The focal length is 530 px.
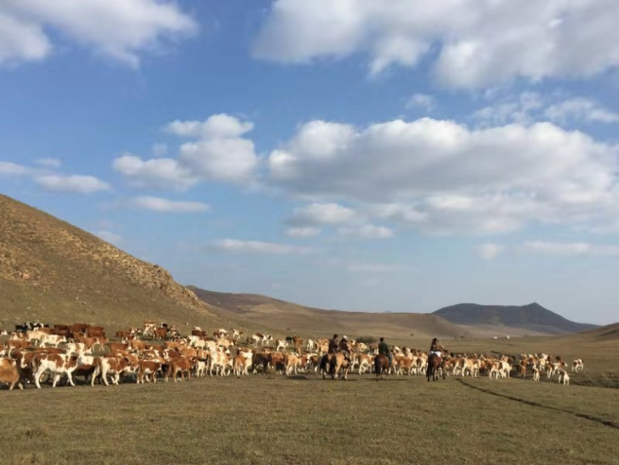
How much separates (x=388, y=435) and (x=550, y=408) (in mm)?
8074

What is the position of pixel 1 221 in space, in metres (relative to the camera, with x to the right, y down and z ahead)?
(-36.68, -1.29, 63.22)

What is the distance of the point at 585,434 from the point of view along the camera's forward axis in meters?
13.2

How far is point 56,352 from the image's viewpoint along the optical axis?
77.2ft

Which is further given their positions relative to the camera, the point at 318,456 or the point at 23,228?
the point at 23,228

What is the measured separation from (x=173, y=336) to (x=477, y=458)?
35295 millimetres

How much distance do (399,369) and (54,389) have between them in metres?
18.6

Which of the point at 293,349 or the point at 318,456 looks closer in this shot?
the point at 318,456

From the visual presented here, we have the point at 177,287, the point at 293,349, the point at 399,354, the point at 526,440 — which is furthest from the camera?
the point at 177,287

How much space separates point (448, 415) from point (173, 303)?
190ft

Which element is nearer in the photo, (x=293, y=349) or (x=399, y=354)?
(x=399, y=354)

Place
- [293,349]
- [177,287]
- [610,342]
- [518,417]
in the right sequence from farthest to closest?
[177,287] → [610,342] → [293,349] → [518,417]

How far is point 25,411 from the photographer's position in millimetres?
13883

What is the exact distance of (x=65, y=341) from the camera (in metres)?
32.9

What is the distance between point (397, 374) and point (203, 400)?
52.2 ft

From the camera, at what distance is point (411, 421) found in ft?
46.0

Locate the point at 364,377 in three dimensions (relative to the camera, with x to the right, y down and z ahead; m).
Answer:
(2.80, 7.41, 27.14)

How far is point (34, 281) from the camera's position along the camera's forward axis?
52.9 m

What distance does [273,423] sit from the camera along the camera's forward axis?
13047 millimetres

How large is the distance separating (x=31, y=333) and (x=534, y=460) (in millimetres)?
29559

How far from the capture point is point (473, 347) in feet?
215

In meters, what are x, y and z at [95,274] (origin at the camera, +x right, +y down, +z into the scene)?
(-25.20, 4.96, 62.66)
